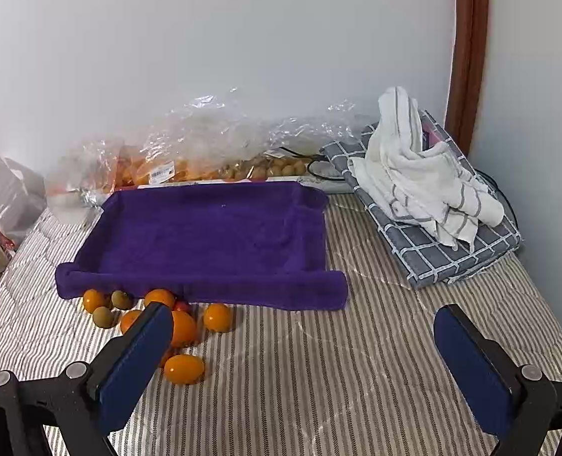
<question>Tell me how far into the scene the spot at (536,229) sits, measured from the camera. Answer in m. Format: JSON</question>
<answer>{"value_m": 0.408}</answer>
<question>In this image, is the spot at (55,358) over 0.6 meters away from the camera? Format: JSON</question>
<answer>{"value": false}</answer>
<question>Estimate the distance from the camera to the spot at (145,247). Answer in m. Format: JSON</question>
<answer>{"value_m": 0.442}</answer>
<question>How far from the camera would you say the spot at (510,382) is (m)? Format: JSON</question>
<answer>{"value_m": 0.057}</answer>
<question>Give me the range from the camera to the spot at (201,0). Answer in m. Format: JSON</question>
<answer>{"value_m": 0.454}</answer>
